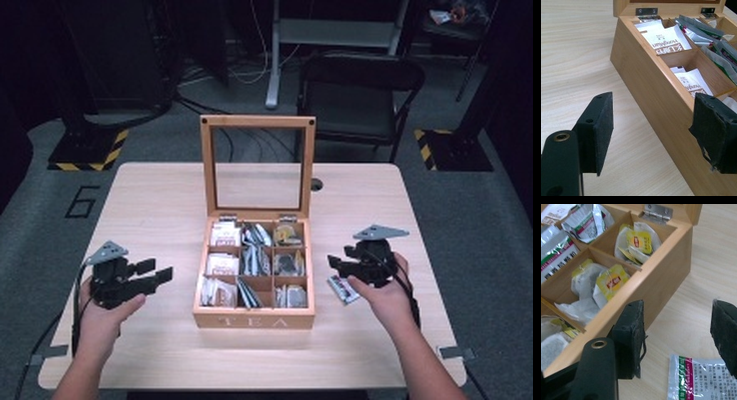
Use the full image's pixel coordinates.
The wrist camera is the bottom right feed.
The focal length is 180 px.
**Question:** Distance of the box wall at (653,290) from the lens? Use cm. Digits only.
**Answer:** 17.7

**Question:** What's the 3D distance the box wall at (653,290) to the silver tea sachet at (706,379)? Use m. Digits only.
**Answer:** 0.101

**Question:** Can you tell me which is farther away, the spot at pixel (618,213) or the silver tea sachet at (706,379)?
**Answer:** spot at pixel (618,213)

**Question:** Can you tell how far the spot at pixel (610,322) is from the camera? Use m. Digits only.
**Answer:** 0.141

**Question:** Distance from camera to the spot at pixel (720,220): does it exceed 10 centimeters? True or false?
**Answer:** True.

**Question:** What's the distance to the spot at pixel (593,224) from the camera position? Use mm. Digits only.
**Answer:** 220

